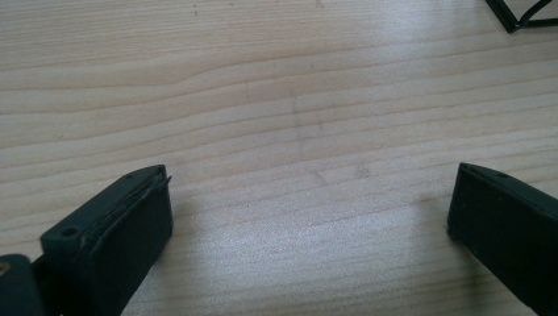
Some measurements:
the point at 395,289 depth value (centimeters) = 9
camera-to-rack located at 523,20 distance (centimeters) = 13
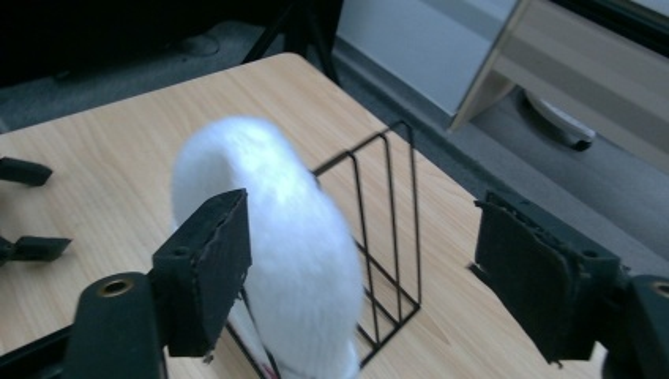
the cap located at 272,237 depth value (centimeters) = 15
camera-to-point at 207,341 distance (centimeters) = 7
